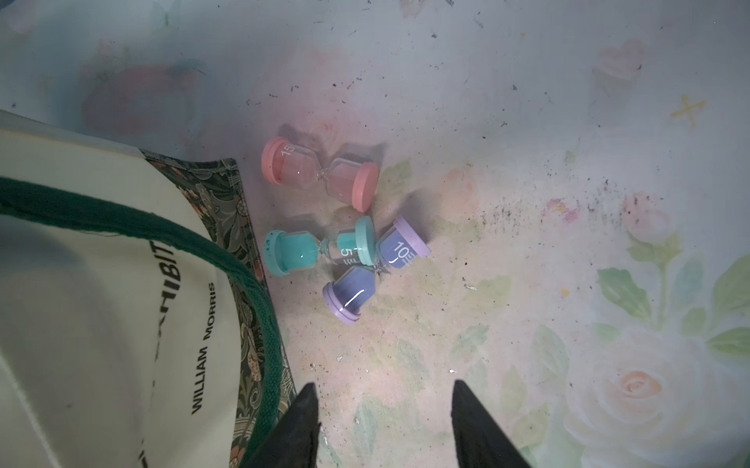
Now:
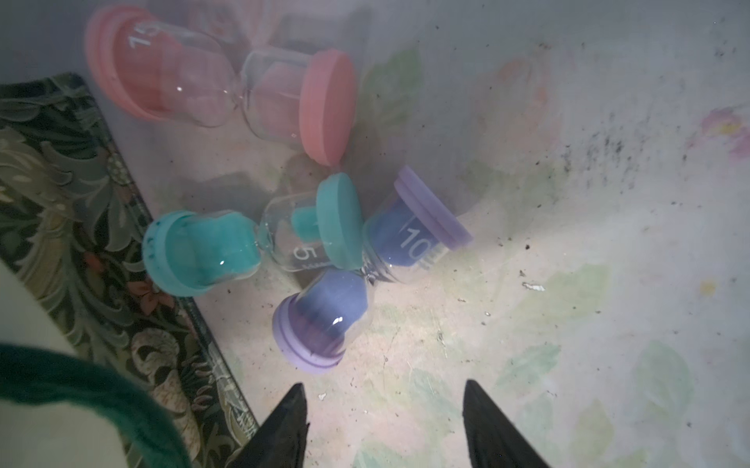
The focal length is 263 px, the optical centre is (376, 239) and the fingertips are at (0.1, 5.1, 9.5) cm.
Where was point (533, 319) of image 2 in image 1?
[471, 308]
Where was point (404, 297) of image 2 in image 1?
[396, 290]
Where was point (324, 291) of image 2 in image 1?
[352, 277]
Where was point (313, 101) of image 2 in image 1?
[359, 182]
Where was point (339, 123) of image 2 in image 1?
[370, 192]
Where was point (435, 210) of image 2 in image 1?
[415, 239]
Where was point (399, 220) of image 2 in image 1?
[396, 242]
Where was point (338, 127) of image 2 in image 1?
[369, 195]
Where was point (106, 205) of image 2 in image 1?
[230, 226]
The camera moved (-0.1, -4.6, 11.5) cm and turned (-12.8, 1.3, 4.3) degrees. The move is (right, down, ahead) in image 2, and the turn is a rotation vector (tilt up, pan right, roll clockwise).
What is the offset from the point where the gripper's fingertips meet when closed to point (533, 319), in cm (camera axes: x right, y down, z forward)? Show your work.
Match in image 1: (471, 308)
Lens distortion: small
Without the rotation = (471, 308) rotated by (12.8, -1.3, -4.3) degrees = (464, 241)
Shift in y = 241 − 319 = -78 px
Pixels from centre = 241 − 239 = 2 px
Depth = (focal length × move down − pixels from centre × move ahead) / shift = (263 × (-4.6) − 2 × 11.5) / (-78) = (-1209.8 − 23) / (-78) = -1232.8 / (-78) = 15.8 cm
Right of the camera ≈ 9.4 cm
Down from the camera ≈ 4.5 cm
From the fingertips = (right, down, depth) − fingertips = (9.4, 4.5, 15.8) − (0.1, 5.1, 9.5) = (9.3, -0.6, 6.3) cm
Is that point where the fingertips would close? no
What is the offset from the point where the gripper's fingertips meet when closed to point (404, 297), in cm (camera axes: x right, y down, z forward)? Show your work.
Match in image 1: (396, 290)
Lens distortion: small
Without the rotation = (396, 290) rotated by (12.8, -1.3, -4.3) degrees = (391, 229)
Shift in y = 229 − 297 = -68 px
Pixels from centre = 229 − 239 = -10 px
Depth = (focal length × move down − pixels from centre × move ahead) / shift = (263 × (-4.6) − (-10) × 11.5) / (-68) = (-1209.8 − (-115)) / (-68) = -1094.8 / (-68) = 16.1 cm
Right of the camera ≈ 1.7 cm
Down from the camera ≈ 3.3 cm
From the fingertips = (right, down, depth) − fingertips = (1.7, 3.3, 16.1) − (0.1, 5.1, 9.5) = (1.6, -1.8, 6.6) cm
Is that point where the fingertips would close? no
